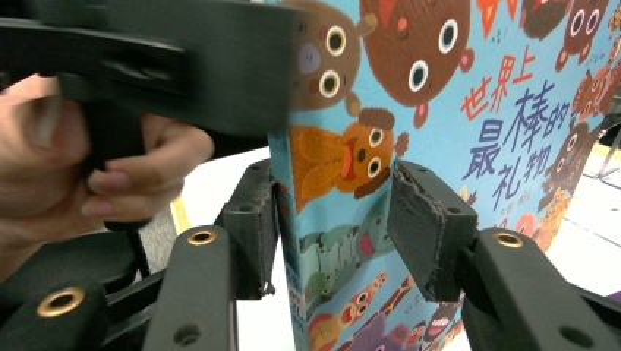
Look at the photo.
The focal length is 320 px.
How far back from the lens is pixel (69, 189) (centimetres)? 13.3
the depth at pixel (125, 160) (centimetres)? 12.8
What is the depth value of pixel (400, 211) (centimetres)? 9.1
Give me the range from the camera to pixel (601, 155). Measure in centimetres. 41.1
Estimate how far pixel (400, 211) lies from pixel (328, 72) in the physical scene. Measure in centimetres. 4.3
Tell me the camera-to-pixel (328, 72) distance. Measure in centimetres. 8.1
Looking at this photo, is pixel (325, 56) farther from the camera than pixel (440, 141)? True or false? false
